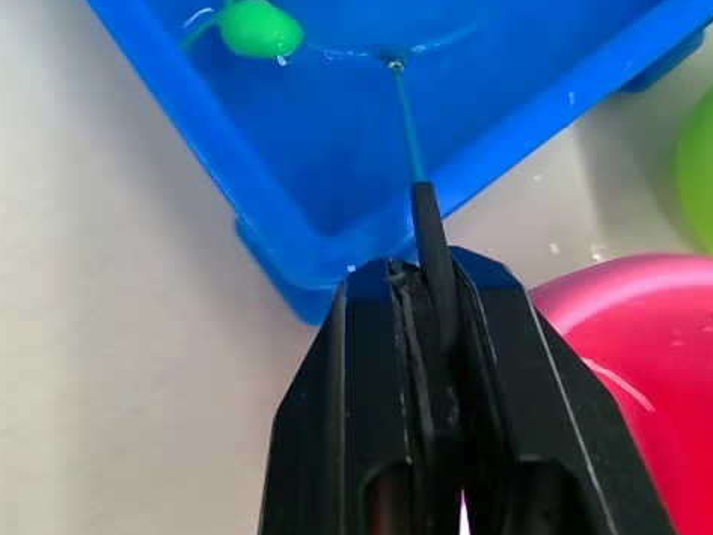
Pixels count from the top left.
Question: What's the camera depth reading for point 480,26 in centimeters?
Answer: 20.8 cm

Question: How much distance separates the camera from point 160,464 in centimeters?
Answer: 18.6 cm

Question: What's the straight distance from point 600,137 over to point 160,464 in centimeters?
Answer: 18.7 cm

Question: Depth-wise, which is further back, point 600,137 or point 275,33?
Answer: Point 600,137

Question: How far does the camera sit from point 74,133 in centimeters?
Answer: 20.6 cm

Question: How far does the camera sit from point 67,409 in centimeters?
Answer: 18.7 cm

